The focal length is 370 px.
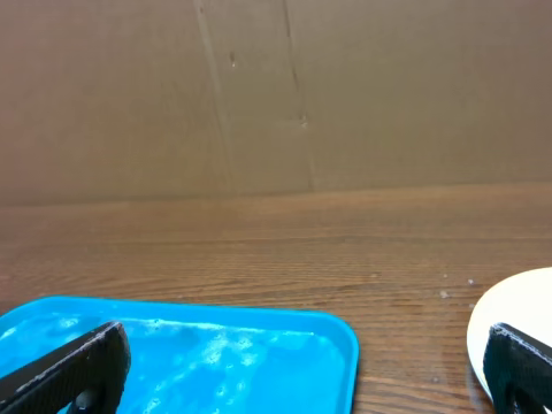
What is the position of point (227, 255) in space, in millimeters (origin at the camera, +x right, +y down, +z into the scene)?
(-64, 65, 506)

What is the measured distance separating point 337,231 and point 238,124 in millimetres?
264

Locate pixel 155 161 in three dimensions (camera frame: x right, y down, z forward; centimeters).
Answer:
(-22.6, -8.6, 72.8)

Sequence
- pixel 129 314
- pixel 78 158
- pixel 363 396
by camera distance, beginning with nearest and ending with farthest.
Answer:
pixel 363 396
pixel 129 314
pixel 78 158

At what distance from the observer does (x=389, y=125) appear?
0.561 metres

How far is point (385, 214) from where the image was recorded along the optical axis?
524 millimetres

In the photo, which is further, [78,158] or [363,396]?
[78,158]

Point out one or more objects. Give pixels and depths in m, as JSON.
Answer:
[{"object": "cardboard wall", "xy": [308, 93], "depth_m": 0.580}]

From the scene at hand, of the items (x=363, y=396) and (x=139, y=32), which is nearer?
(x=363, y=396)

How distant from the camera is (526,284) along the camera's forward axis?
302mm

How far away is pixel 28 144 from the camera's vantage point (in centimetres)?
81.1

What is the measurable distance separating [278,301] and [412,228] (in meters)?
0.206

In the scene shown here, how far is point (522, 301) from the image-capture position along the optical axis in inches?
11.48

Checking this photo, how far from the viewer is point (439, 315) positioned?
1.091 feet

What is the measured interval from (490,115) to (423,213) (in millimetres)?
173

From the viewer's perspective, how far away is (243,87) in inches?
23.99

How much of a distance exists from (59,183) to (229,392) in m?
0.711

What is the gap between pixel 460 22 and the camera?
1.547 feet
